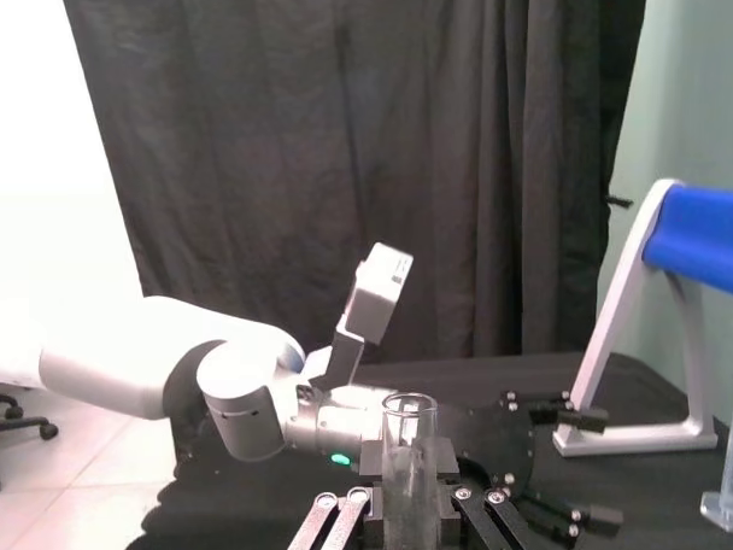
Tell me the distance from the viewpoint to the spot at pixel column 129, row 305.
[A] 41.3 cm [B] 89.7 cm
[A]
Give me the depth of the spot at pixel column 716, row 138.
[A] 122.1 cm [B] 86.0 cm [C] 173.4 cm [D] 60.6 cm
[B]
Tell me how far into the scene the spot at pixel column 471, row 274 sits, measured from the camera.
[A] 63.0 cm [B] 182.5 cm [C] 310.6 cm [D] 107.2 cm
[D]
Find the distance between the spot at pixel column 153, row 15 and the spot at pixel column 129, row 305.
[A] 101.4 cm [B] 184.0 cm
[A]
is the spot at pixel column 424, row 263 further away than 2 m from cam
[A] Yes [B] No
[B]
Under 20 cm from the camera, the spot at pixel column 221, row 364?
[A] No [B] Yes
[A]
